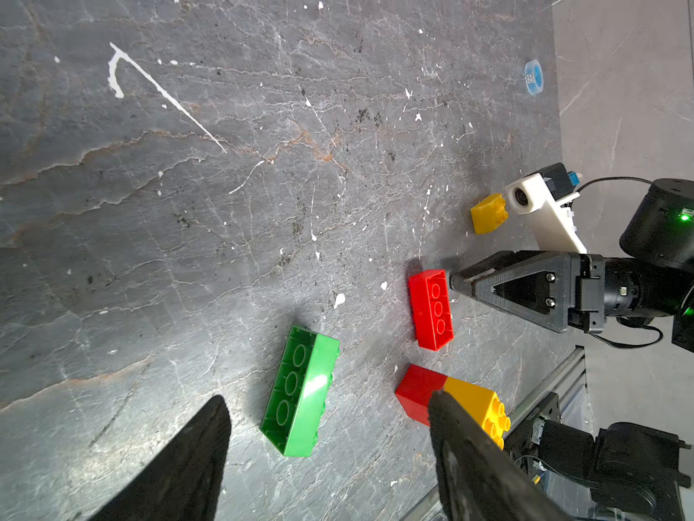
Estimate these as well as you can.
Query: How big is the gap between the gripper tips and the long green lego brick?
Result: 8.1 cm
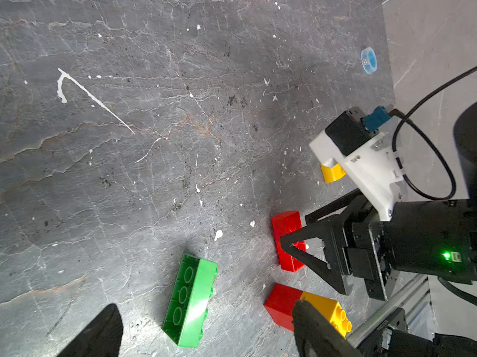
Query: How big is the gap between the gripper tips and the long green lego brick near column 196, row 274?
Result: 9.8 cm
